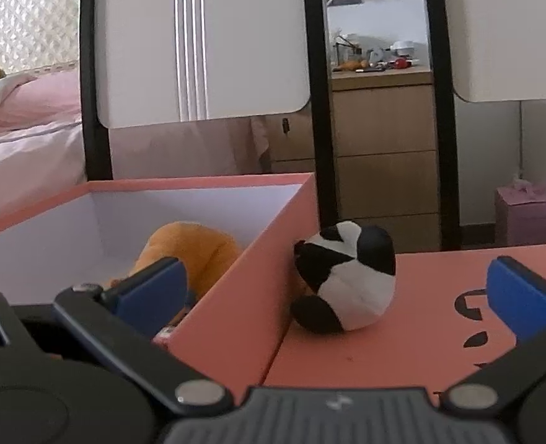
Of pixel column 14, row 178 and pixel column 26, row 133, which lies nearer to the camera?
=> pixel column 14, row 178
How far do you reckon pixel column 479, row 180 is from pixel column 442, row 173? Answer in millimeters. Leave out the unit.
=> 989
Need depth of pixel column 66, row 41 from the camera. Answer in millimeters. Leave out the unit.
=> 1381
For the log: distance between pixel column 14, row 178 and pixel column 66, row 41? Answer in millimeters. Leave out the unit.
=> 1110
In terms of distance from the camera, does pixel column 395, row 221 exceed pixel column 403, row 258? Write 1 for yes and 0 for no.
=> 1
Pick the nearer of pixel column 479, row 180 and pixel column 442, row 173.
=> pixel column 442, row 173
